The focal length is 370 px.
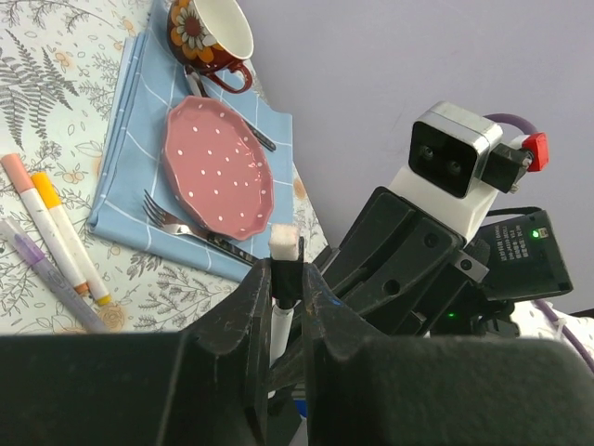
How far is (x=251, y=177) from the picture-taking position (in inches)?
21.22

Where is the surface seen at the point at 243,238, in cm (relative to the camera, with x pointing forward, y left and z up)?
(46.9, 5.9, -1.5)

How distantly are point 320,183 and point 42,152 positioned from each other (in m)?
0.499

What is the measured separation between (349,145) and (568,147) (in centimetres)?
33.8

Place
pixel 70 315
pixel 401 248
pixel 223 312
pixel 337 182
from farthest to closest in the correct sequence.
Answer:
pixel 337 182 → pixel 70 315 → pixel 401 248 → pixel 223 312

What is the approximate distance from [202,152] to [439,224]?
33.9 cm

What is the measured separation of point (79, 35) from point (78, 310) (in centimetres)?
28.1

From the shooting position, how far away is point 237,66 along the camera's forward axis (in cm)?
48.0

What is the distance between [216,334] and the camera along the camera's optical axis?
77 millimetres

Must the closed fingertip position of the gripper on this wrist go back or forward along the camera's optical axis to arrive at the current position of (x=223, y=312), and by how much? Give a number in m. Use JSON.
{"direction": "back", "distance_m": 0.058}

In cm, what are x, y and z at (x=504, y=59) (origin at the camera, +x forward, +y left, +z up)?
(53.6, -32.0, 24.9)

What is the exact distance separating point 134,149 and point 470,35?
0.511 meters

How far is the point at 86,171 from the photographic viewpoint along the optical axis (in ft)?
1.118

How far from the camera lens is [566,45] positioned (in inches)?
19.72

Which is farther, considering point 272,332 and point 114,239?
point 114,239

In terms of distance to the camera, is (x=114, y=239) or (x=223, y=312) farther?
(x=114, y=239)

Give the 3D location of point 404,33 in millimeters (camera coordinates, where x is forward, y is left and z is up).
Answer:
(581, -184, 310)

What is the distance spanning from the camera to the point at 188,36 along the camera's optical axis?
0.439 m

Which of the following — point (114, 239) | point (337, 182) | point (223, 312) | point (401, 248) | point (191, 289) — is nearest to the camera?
point (223, 312)

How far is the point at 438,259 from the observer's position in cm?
19.2

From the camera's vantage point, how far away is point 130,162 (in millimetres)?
371

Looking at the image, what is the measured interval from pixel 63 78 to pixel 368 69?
465 millimetres

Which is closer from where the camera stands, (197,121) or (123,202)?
(123,202)

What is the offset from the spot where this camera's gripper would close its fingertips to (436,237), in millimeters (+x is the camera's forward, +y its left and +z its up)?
(48, -81, 12)

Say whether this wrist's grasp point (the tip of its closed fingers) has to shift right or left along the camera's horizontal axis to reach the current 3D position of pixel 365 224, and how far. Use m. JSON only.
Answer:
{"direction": "right", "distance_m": 0.045}

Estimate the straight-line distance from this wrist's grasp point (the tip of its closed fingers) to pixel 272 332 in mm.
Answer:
31

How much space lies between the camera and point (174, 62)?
47.3 centimetres
